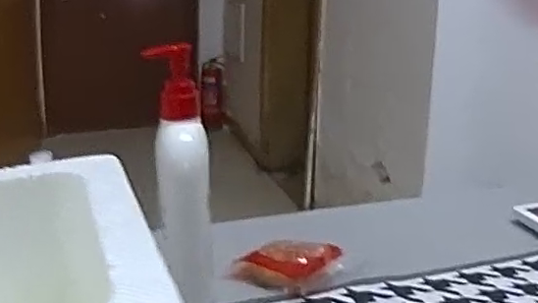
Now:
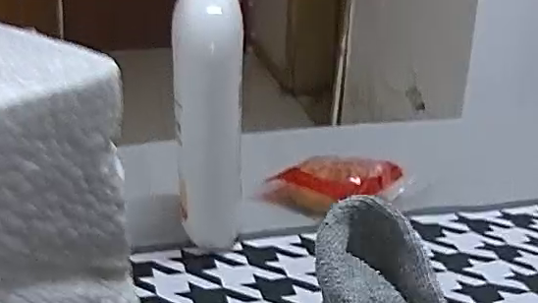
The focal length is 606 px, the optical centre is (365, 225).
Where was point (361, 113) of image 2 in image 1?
[333, 187]
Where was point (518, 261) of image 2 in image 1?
out of view
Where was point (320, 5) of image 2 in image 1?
[291, 83]
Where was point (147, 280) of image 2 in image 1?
out of view
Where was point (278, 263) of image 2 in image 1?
out of view
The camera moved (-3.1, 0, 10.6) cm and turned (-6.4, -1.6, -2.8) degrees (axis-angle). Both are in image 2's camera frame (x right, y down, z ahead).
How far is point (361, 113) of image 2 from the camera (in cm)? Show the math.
Same point in image 1: (333, 187)
Lens distortion: small
With the camera's turn undone = (333, 187) rotated by (6.4, 1.6, 2.8) degrees = (353, 117)
Parallax in x = 353 − 361 = -8 px, too small to triangulate
Depth ≈ 207.7 cm
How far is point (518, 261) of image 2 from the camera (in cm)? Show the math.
Same point in image 1: out of view, so can't triangulate
Depth ≈ 36.2 cm
